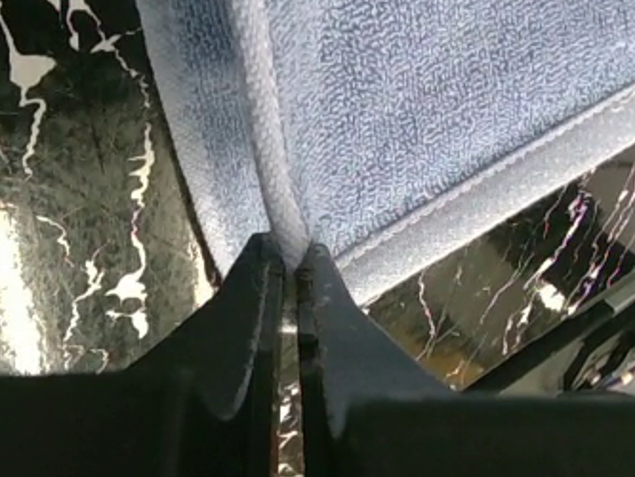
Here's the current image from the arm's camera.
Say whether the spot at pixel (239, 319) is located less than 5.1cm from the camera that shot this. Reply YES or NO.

NO.

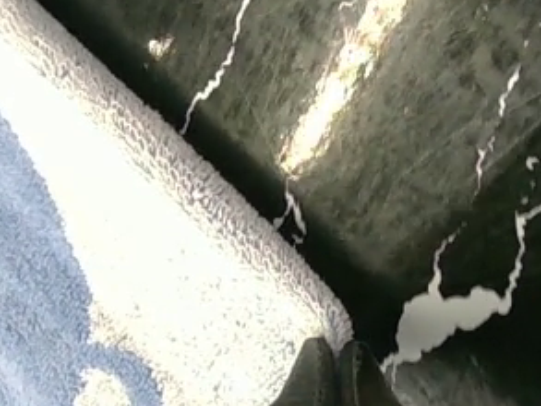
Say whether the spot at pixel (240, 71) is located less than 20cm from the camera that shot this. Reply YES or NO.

YES.

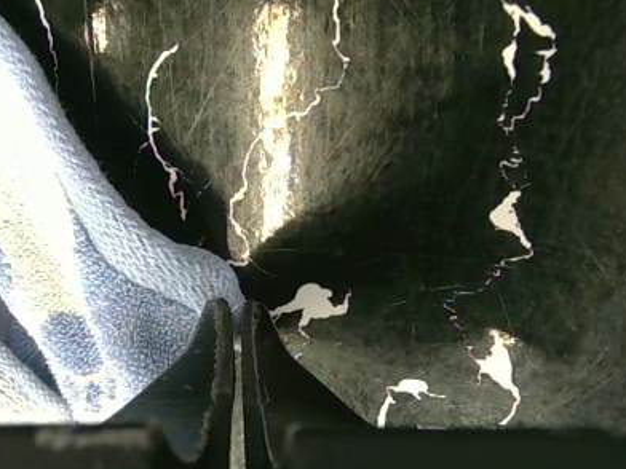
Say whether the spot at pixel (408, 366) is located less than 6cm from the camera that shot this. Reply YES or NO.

NO.

